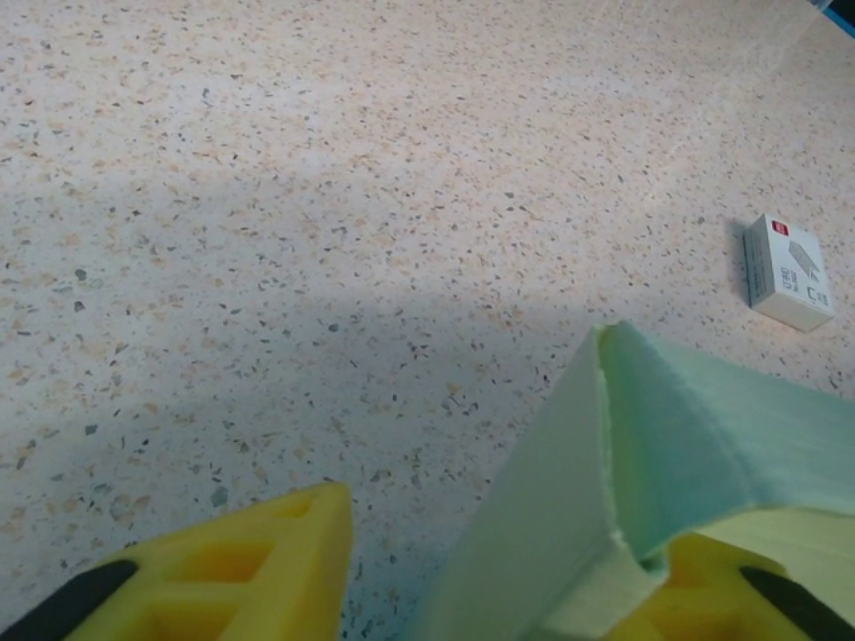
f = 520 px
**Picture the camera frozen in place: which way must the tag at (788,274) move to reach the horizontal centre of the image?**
left

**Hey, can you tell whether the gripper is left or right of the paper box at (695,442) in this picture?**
left

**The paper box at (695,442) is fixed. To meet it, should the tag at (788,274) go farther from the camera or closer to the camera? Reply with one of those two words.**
closer

